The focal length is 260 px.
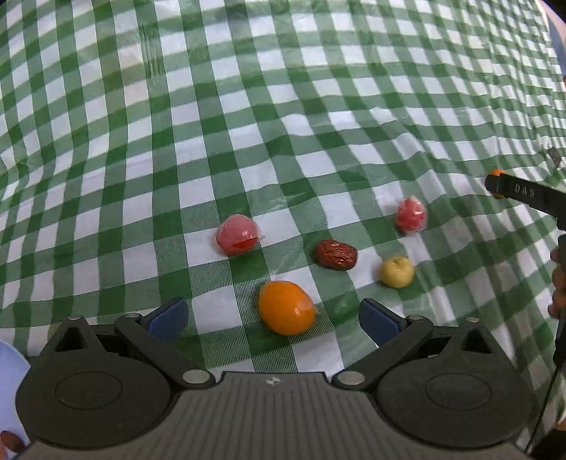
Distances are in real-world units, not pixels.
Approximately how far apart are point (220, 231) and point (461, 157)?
311 mm

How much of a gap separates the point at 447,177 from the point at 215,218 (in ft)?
0.839

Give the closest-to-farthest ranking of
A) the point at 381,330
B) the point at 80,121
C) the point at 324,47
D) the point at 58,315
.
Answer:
the point at 381,330 < the point at 58,315 < the point at 80,121 < the point at 324,47

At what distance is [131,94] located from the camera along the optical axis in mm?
272

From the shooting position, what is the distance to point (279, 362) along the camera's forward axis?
16.5cm

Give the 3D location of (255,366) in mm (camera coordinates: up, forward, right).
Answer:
(-89, 163, -13)

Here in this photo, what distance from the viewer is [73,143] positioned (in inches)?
10.44

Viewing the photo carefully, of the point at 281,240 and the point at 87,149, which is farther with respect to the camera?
the point at 87,149

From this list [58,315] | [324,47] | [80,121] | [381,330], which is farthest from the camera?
[324,47]

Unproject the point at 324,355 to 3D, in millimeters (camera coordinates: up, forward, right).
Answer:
(-84, 168, 35)

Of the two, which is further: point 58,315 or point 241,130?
point 241,130

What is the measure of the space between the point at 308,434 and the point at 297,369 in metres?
0.133

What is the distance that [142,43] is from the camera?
0.811 ft

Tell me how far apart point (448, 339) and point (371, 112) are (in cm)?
30.3

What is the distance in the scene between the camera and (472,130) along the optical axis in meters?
0.285

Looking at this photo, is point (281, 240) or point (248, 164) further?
point (248, 164)

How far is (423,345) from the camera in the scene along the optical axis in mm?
78

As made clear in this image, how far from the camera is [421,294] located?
0.620 ft

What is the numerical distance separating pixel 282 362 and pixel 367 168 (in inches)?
7.93

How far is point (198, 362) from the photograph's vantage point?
6.42 inches

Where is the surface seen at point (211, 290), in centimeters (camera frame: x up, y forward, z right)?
(-4.2, 19.2, -4.8)

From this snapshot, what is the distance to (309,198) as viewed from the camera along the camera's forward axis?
0.235 m

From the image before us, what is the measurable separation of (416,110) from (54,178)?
497mm
